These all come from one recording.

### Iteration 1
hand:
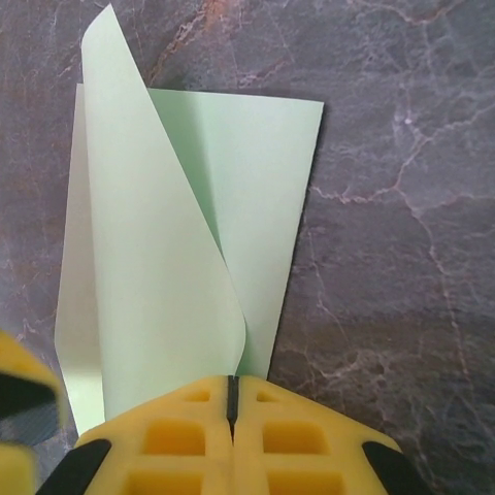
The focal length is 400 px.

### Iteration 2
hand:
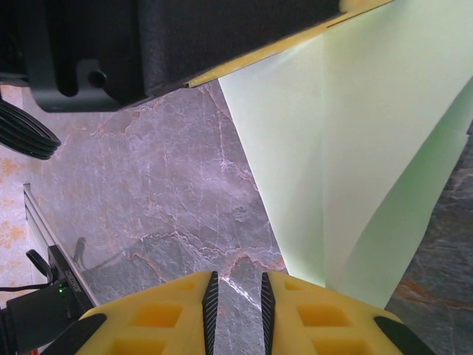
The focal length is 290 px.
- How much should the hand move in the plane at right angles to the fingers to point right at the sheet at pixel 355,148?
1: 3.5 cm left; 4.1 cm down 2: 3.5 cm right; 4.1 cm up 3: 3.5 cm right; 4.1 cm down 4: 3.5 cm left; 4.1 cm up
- 2
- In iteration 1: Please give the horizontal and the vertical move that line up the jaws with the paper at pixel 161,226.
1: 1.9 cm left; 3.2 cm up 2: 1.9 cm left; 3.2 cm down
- 1
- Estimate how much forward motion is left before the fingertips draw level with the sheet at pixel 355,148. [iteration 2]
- 1.5 cm
